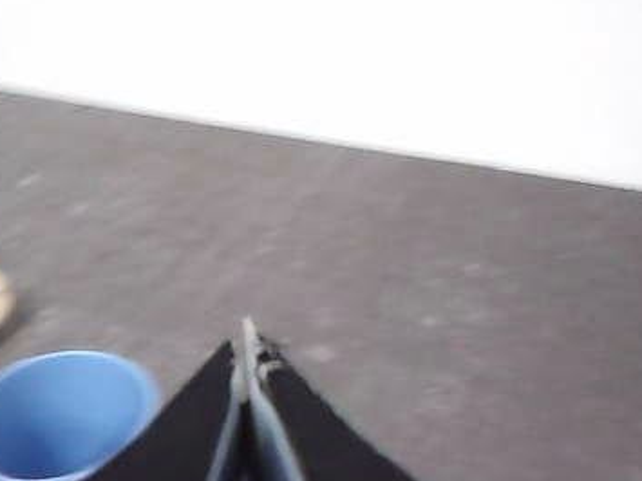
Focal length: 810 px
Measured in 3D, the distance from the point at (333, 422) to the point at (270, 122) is 0.763 meters.
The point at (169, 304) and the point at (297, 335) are 0.099 meters apart.
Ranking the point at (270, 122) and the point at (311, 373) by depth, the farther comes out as the point at (270, 122).
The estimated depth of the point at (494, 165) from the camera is 0.799 meters.
